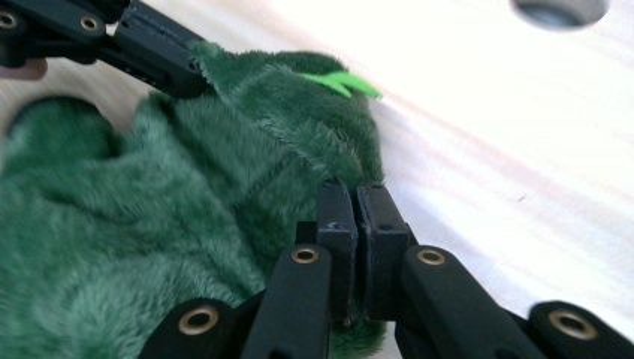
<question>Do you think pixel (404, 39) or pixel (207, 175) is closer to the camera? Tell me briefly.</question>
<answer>It's pixel (207, 175).</answer>
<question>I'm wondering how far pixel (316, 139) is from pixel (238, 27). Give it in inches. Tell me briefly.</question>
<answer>~6 inches</answer>
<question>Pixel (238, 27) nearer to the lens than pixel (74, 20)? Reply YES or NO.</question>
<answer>NO</answer>
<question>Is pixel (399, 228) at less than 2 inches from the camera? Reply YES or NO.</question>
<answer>NO</answer>
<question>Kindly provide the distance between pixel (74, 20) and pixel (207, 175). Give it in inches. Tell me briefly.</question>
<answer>My estimate is 3 inches.</answer>
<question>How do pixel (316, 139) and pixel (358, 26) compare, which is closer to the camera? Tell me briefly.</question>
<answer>That's pixel (316, 139).</answer>
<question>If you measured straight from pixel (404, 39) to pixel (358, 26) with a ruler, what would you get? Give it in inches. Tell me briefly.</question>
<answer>Close to 1 inch.</answer>
